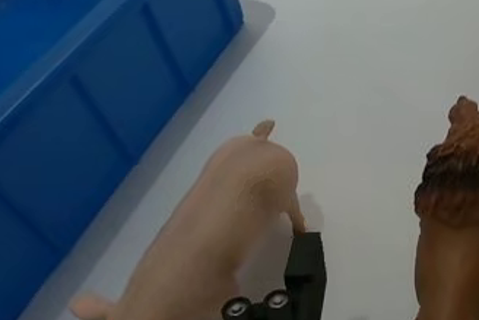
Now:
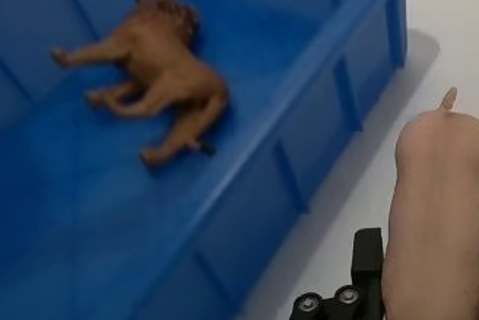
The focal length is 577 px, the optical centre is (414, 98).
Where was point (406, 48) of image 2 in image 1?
[241, 15]
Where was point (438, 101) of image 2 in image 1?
[270, 58]
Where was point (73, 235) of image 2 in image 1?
out of view
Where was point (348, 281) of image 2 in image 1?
[172, 216]
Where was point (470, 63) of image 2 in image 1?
[303, 23]
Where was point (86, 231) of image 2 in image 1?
out of view
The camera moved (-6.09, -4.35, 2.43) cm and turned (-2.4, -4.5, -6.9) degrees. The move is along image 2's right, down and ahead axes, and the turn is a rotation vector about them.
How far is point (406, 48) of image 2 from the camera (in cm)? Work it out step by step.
In image 1: (241, 15)
Lens distortion: small
With the camera's turn undone = (241, 15) rotated by (2.4, 4.5, 6.9) degrees = (301, -25)
Parallax in x = 301 - 406 = -105 px
Pixels from centre = 301 - 414 = -113 px
Depth = (focal length × move right - pixels from centre × move ahead) / parallax = (577 × (-6.09) - (-113) × 2.43) / (-105) = (-3513.93 - (-274.59)) / (-105) = -3239.34 / (-105) = 30.9 cm
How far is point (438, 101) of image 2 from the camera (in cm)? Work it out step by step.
In image 1: (270, 58)
Lens distortion: small
With the camera's turn undone = (270, 58) rotated by (2.4, 4.5, 6.9) degrees = (324, 20)
Parallax in x = 324 - 438 = -114 px
Pixels from centre = 324 - 414 = -90 px
Depth = (focal length × move right - pixels from centre × move ahead) / parallax = (577 × (-6.09) - (-90) × 2.43) / (-114) = (-3513.93 - (-218.7)) / (-114) = -3295.23 / (-114) = 28.9 cm
